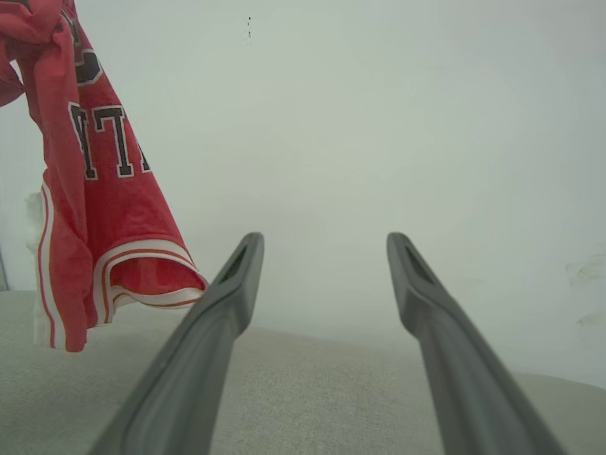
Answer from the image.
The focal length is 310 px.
How much distance separates the camera from point (359,115)? Roughly is fine.
approx. 548mm
closest to cam between point (235,391) and point (198,199)?
point (235,391)
Compared with point (552,200), is point (242,318) closer to the camera?
yes
Tell which is farther away: point (451,156) or point (28,174).
point (28,174)
In three-dimensional space, how far apart are point (359,115) and point (451,156)? Roughly is fine.
approx. 178mm
How far is point (235,391) to point (28,174)? Roughly is fine.
approx. 812mm
